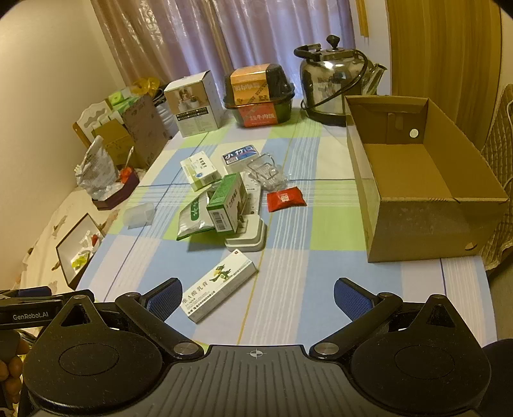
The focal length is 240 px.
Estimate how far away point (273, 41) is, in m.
1.277
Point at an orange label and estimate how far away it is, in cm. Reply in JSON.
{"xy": [248, 81], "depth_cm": 56.5}
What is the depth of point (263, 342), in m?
0.291
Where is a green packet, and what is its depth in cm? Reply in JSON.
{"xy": [195, 219], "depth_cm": 40.8}
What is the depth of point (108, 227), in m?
1.002
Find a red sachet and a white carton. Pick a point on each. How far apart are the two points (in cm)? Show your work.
Red sachet: pixel (289, 197), depth ~ 44.1 cm
White carton: pixel (236, 268), depth ~ 35.0 cm
Gap in the image plane ~ 14.6 cm
Depth gap = 44.1 - 35.0 = 9.1 cm
Total distance = sqrt(gap in the image plane**2 + depth gap**2) = sqrt(14.6**2 + 9.1**2) = 17.2 cm
